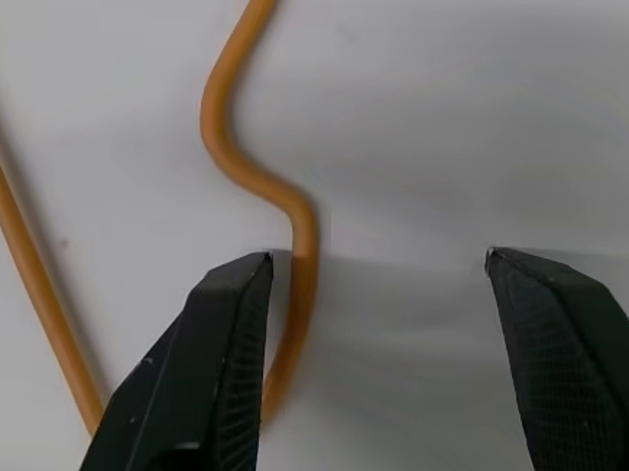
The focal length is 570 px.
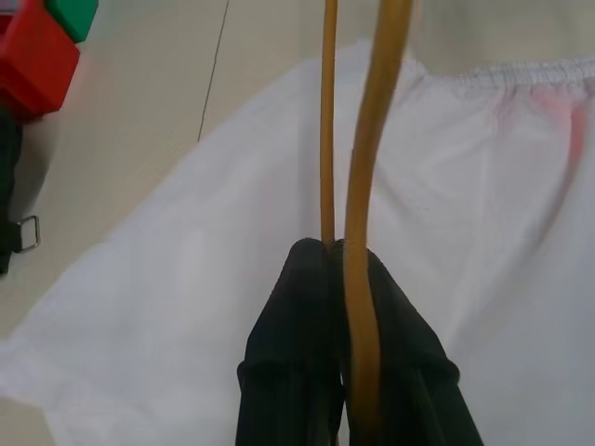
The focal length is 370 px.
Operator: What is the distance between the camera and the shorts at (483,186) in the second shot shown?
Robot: I'd estimate 0.217 m.
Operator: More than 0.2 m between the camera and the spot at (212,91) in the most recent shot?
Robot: yep
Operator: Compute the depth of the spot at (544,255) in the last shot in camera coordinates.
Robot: 0.194 m.
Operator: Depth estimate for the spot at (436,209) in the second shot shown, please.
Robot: About 0.218 m from the camera.
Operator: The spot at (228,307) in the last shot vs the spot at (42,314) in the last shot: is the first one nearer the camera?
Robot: yep
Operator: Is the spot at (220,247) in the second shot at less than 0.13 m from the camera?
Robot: nope
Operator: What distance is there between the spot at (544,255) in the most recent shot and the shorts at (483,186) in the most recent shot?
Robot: I get 0.050 m.
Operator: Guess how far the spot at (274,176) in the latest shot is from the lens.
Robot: Depth: 0.277 m.
